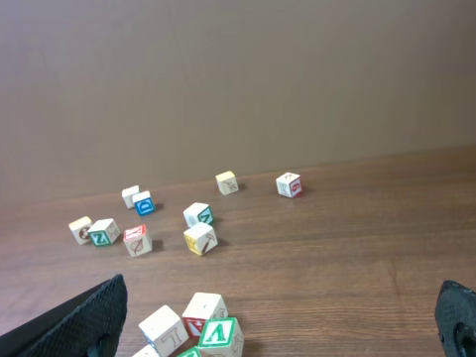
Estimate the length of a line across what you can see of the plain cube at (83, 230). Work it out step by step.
Actual span ~ 4.1 cm
Endpoints: (78, 219), (89, 241)
Apparent span = sqrt((89 - 78)**2 + (241 - 219)**2) = 25 px
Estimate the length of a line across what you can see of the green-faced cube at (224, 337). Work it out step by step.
Actual span ~ 3.7 cm
Endpoints: (201, 337), (243, 337)
Apparent span = 243 - 201 = 42 px
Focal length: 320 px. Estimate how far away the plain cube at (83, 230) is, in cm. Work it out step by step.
Distance from the camera = focal length * actual span / apparent span = 320 * 4.1 / 25 = 52.5 cm
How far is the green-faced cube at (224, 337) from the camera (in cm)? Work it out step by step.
Distance from the camera = focal length * actual span / apparent span = 320 * 3.7 / 42 = 28.2 cm
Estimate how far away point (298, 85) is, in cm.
56.9
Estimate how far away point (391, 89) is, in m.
0.561
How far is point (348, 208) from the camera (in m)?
0.469
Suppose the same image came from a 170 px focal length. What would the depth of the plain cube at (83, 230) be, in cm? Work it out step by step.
Distance from the camera = focal length * actual span / apparent span = 170 * 4.1 / 25 = 27.9 cm
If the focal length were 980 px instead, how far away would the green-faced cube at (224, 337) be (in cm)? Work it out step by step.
Distance from the camera = focal length * actual span / apparent span = 980 * 3.7 / 42 = 86.3 cm
